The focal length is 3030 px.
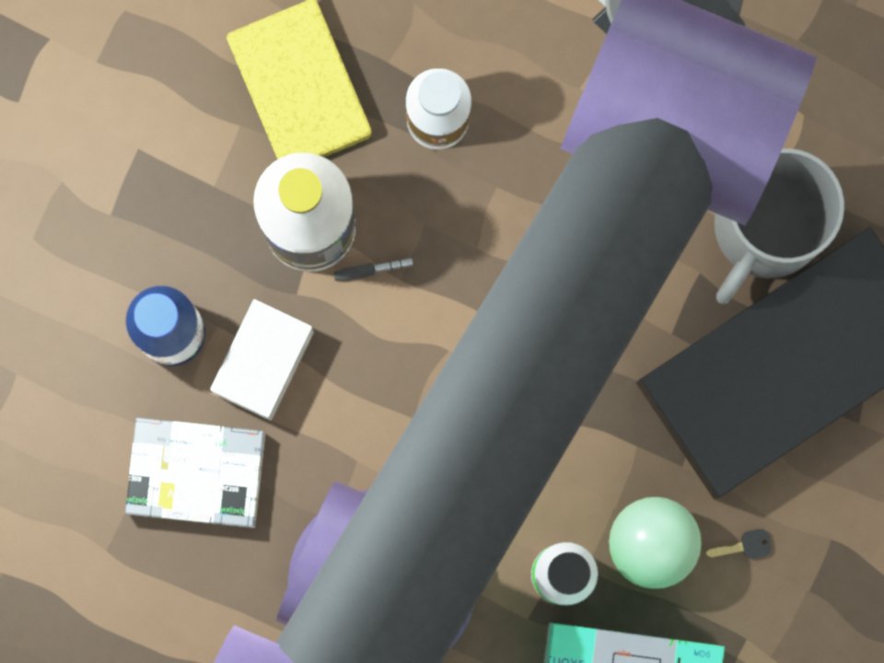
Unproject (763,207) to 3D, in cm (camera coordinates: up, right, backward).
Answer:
(9.2, 24.0, -226.0)

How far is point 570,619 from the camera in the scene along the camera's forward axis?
223.6cm

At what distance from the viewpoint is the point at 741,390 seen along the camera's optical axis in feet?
7.250

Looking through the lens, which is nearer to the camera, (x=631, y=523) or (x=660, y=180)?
(x=660, y=180)

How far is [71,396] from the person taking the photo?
224.7 cm

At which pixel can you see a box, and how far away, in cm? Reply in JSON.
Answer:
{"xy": [777, 368], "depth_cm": 221.2}

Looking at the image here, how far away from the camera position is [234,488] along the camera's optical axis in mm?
2212

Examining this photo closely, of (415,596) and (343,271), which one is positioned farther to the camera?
(343,271)

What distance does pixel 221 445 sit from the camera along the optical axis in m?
2.215

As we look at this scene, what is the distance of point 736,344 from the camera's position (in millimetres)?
2213

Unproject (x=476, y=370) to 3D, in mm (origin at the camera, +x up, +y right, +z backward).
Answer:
(-21, 19, -1627)

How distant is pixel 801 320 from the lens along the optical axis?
2.215 m

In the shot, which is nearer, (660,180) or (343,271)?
(660,180)

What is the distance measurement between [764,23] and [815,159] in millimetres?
162

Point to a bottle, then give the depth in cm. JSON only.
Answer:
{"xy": [438, 109], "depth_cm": 215.0}

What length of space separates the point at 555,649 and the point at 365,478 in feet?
0.657

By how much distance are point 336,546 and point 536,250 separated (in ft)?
0.642

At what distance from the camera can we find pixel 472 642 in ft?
7.329

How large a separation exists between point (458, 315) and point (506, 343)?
0.626m
